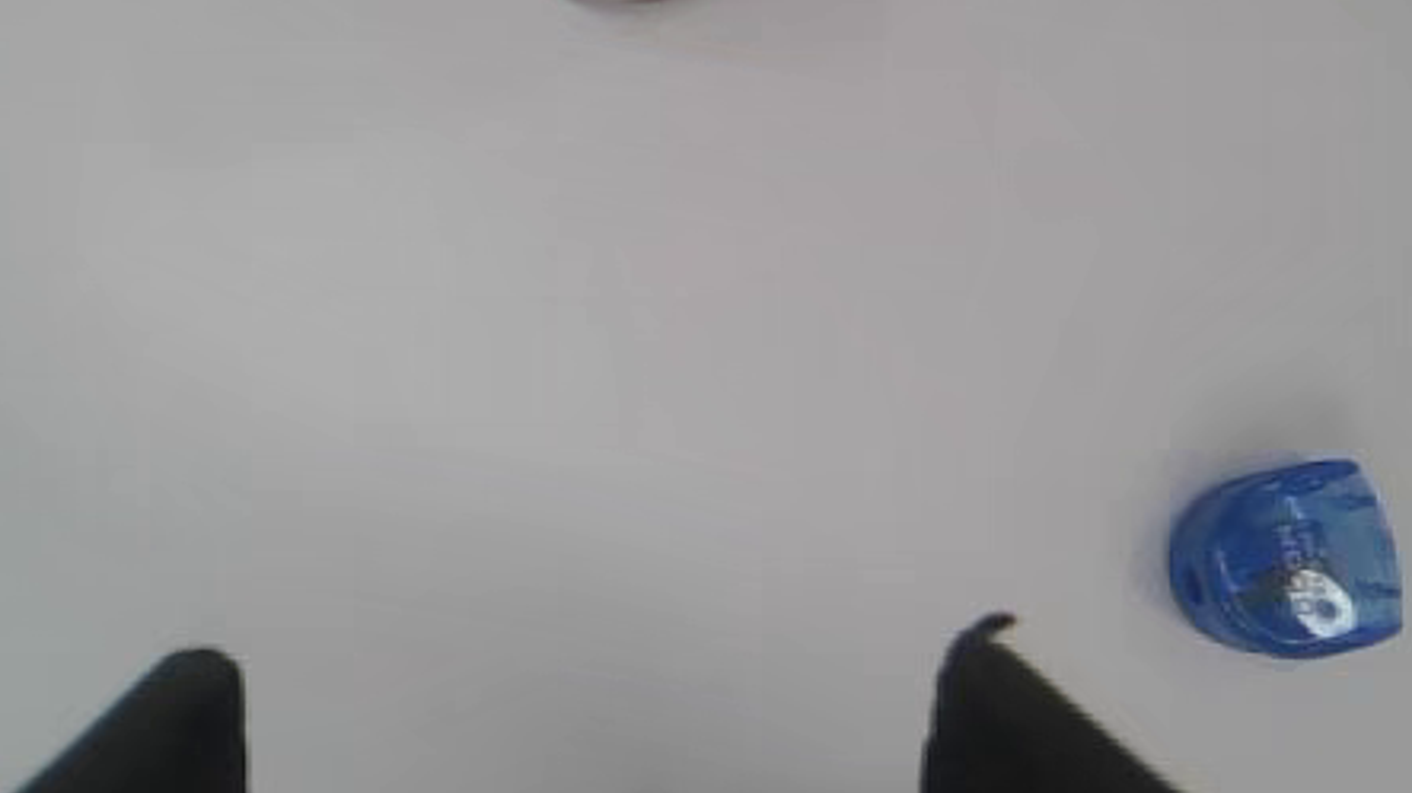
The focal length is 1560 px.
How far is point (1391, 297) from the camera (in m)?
0.331
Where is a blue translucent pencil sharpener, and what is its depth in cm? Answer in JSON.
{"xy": [1282, 565], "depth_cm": 30.4}
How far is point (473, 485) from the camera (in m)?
0.325
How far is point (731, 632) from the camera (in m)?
0.322
